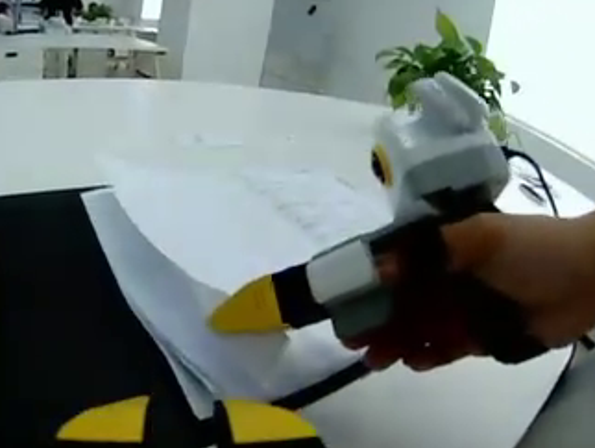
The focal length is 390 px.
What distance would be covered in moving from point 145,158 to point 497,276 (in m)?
0.467

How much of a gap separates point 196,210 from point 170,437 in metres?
0.259

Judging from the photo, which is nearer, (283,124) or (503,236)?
(503,236)

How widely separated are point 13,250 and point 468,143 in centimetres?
34.0

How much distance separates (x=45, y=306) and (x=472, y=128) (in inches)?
11.48

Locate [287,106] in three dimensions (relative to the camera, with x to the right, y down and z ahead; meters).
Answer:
(-0.019, -0.332, 1.079)

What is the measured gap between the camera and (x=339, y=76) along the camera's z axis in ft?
10.847

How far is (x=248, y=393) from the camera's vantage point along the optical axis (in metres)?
0.220

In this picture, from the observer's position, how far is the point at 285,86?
377.3cm

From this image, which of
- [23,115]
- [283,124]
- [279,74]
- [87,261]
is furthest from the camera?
[279,74]

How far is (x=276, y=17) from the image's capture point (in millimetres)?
3694

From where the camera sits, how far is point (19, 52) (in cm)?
166.5

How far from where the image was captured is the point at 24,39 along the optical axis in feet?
6.195

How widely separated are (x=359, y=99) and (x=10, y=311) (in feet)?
10.722

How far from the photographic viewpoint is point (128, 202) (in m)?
0.379

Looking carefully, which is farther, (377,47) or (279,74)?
(279,74)

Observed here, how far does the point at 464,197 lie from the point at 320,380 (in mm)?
147

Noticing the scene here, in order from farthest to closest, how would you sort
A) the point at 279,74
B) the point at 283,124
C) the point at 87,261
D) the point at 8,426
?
the point at 279,74
the point at 283,124
the point at 87,261
the point at 8,426

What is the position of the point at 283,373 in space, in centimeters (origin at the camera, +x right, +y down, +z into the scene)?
(-0.5, 9.6, 24.2)

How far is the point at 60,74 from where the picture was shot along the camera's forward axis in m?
3.744

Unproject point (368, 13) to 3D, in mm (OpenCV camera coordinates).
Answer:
(712, -1747, 2964)

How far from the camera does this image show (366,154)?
2.671 ft
